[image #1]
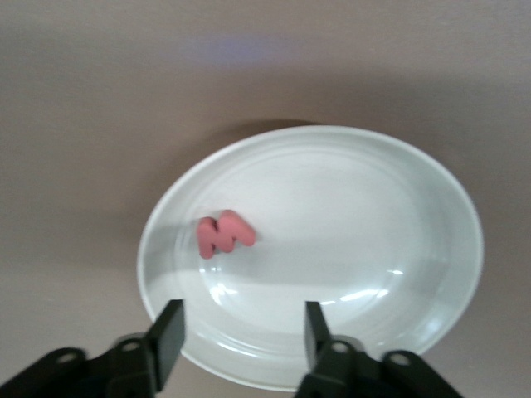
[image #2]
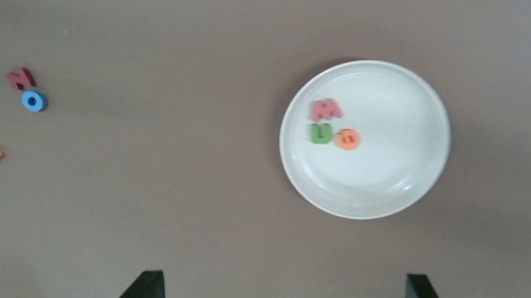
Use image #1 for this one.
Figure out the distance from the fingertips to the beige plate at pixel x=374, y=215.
About 3.7 in from the beige plate at pixel x=374, y=215.
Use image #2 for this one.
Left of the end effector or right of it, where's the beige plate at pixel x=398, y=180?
Going by the photo, right.
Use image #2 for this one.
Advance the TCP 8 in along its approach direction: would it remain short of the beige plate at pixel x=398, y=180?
yep
